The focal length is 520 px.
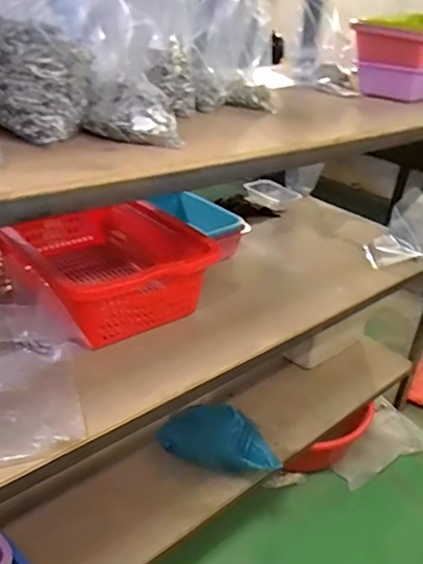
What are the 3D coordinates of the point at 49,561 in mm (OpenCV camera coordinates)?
(-302, 522, 945)

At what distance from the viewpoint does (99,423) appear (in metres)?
0.739

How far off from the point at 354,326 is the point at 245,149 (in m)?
0.899

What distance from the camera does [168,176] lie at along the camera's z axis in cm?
63.8

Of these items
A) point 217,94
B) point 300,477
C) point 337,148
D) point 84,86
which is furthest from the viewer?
point 300,477

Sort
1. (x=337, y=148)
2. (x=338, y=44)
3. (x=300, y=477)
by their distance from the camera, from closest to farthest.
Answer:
(x=337, y=148) < (x=338, y=44) < (x=300, y=477)

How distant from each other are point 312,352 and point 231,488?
52.6cm

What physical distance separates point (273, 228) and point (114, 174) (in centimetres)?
90.9

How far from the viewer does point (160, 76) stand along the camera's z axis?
2.750 feet

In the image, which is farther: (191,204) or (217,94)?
(191,204)

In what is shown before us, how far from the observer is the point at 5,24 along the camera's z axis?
0.629m

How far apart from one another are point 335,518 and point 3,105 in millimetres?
1197

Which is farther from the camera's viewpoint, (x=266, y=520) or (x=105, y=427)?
(x=266, y=520)

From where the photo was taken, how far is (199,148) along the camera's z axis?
0.700m

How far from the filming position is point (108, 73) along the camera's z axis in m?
0.734

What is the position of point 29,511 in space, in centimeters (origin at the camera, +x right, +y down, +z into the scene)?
(-36.3, 46.1, 102.1)

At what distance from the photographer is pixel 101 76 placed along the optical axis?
0.723 m

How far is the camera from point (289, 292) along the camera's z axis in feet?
3.790

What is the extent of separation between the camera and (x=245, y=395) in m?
1.410

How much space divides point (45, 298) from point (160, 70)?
0.435 m

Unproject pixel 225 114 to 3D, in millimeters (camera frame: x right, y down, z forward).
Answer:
(25, -288, 919)

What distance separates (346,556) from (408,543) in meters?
0.191

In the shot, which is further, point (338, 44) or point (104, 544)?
point (338, 44)
